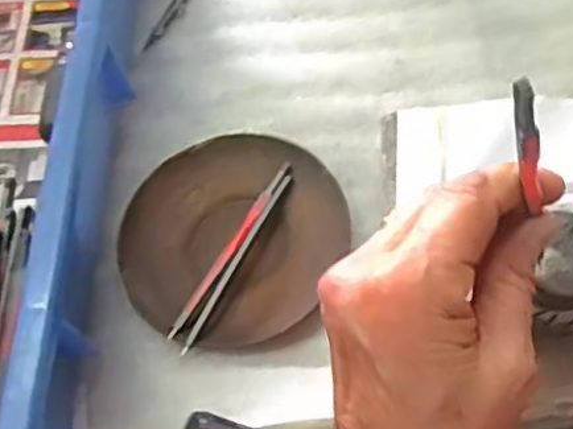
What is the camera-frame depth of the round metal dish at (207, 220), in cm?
38.2
